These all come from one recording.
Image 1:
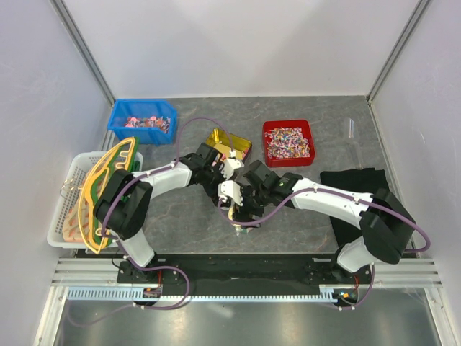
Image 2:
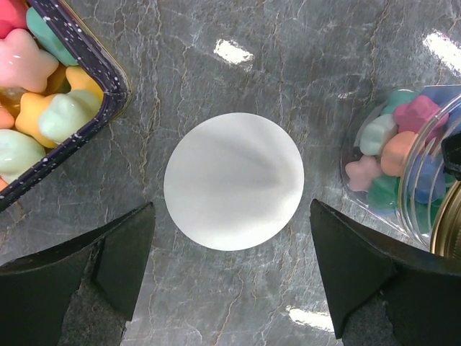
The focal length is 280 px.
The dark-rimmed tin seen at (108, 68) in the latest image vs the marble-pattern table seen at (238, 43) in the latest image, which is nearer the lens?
the dark-rimmed tin
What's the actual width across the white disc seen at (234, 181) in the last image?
Close to 8.1 cm.
